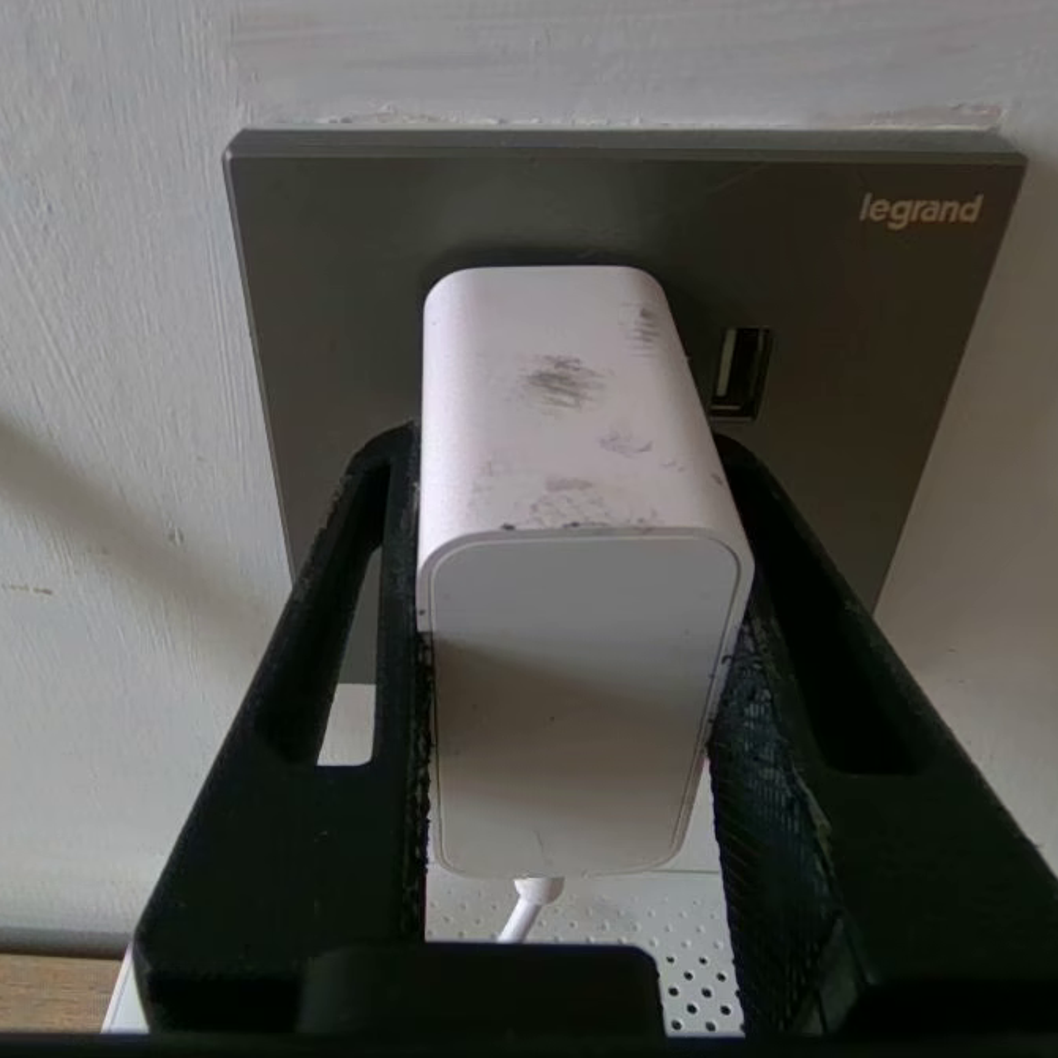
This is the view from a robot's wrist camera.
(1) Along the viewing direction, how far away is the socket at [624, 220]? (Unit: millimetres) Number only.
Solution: 117
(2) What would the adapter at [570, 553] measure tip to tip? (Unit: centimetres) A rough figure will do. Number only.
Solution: 7
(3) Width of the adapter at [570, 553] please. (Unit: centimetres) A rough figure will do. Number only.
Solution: 3
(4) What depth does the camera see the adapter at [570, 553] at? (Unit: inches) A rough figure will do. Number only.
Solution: 4
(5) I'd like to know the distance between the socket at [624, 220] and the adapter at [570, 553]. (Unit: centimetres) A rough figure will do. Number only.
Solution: 5
